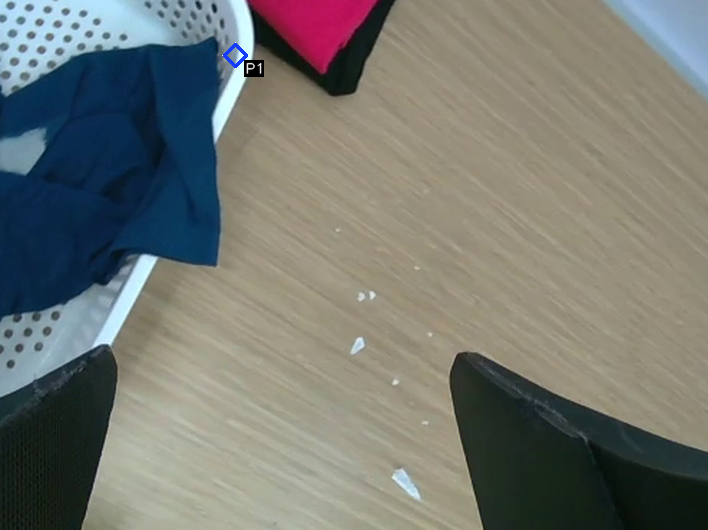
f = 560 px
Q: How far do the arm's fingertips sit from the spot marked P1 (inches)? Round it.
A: 11
